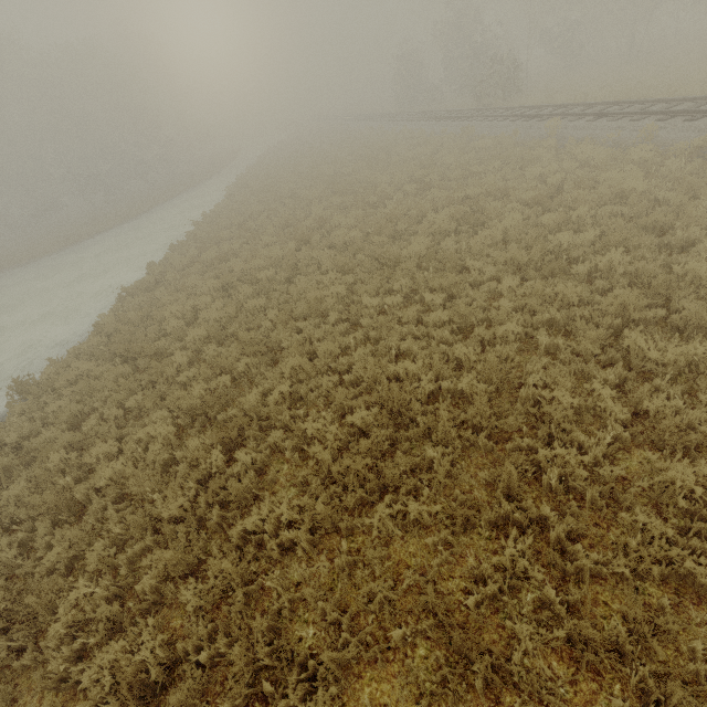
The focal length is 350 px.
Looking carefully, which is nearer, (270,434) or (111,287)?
(270,434)

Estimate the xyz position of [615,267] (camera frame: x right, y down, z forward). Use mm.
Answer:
(5552, -1812, 7480)

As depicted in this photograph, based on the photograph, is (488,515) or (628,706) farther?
(488,515)

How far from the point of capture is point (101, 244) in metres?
28.3

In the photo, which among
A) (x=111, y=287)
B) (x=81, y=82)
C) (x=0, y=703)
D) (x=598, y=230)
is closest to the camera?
(x=0, y=703)

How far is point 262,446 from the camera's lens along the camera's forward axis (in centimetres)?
650

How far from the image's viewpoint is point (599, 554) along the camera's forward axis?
13.1 feet

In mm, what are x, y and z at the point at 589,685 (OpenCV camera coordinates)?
(2231, 3140, 3344)

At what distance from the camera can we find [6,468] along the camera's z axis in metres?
7.71

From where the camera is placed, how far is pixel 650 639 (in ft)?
10.3

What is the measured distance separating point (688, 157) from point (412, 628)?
15079 millimetres

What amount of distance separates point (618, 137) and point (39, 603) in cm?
2026

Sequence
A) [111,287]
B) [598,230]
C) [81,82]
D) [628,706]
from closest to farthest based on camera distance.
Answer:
[628,706], [598,230], [111,287], [81,82]

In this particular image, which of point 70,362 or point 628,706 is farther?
point 70,362

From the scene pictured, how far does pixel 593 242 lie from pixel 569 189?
3.65m

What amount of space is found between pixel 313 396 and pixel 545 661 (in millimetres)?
5094

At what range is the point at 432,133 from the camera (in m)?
23.4

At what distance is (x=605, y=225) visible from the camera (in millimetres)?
9062
